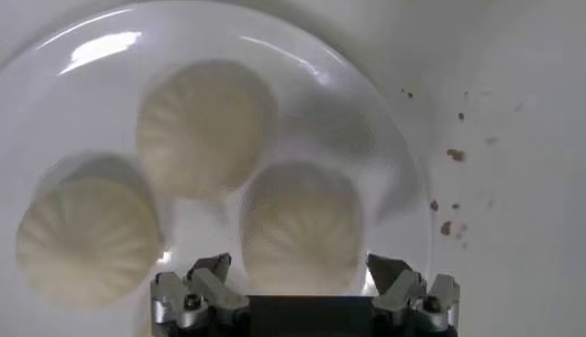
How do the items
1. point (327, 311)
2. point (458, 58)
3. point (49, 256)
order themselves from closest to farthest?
point (327, 311), point (49, 256), point (458, 58)

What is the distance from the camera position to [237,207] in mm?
250

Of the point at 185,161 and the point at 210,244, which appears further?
the point at 210,244

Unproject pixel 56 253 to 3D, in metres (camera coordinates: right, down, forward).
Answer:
(-0.129, 0.046, 0.191)

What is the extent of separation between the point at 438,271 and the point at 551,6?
0.222m

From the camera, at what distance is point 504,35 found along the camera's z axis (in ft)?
0.923

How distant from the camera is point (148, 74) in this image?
0.231m

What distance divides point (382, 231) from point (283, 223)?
0.234 ft

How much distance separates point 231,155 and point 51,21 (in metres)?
0.152

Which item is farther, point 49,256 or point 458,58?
point 458,58

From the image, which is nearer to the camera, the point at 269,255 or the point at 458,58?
the point at 269,255

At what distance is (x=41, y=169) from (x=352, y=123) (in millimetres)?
203

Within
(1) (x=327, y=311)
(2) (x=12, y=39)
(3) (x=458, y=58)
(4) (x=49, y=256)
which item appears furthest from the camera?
(3) (x=458, y=58)

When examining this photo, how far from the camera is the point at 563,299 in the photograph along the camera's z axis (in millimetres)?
295

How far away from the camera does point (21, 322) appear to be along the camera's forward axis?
0.737ft

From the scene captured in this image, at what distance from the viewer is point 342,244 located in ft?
0.825

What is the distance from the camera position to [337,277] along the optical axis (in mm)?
250

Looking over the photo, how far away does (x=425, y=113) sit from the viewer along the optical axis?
0.901 feet

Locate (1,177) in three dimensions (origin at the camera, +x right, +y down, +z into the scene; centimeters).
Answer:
(-17.9, 0.5, 21.5)

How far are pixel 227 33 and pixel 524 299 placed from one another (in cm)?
30.2

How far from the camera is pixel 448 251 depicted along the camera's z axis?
0.921ft

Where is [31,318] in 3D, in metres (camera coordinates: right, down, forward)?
(-0.170, 0.098, 0.227)

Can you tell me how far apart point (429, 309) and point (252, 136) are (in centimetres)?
13.8
